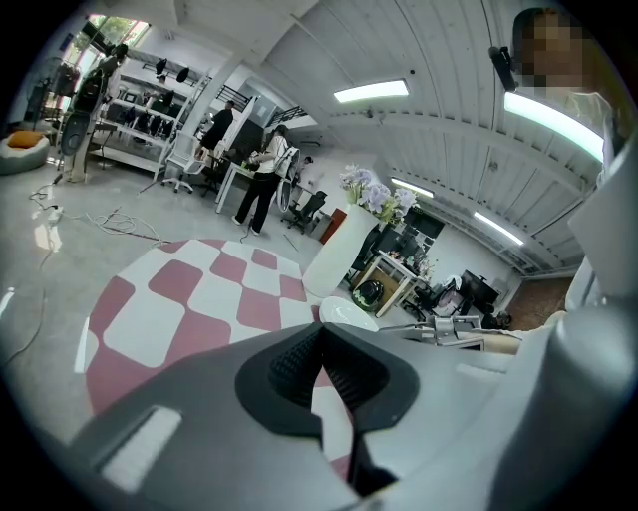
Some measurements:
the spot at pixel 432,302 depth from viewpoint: 8.4 feet
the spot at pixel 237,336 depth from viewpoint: 0.5 feet
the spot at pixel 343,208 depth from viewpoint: 12.7 feet
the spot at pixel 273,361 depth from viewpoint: 0.2 feet
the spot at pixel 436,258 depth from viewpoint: 13.7 feet
